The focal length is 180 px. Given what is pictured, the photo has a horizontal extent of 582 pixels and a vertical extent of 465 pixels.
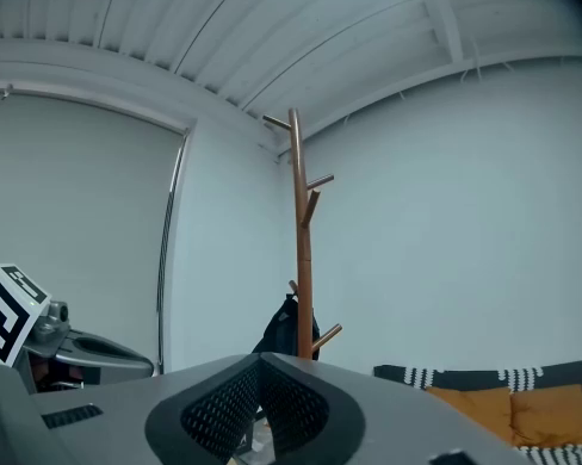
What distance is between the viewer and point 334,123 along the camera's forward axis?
1560 millimetres

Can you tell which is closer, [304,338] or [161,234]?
[304,338]

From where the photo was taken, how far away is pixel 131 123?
3.137 feet

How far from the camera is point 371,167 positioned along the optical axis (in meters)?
1.271

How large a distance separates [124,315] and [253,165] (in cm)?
143.7

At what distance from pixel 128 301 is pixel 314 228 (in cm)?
139.1

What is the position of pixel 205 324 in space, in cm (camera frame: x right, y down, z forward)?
(-49.3, 53.3, 88.5)

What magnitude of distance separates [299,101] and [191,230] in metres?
1.409

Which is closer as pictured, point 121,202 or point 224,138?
point 121,202

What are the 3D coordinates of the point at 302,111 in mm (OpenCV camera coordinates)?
(124, -1108, 1545)

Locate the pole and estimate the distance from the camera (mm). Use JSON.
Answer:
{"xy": [301, 230], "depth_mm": 402}

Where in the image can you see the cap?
[285,327]

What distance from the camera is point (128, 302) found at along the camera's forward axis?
75.3 centimetres

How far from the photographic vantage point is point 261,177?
4.960ft

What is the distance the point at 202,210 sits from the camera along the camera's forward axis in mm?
1046

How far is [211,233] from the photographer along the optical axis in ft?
3.478

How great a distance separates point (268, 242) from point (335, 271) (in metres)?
0.551

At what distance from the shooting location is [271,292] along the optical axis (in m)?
1.313

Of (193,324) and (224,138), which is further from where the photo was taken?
(224,138)
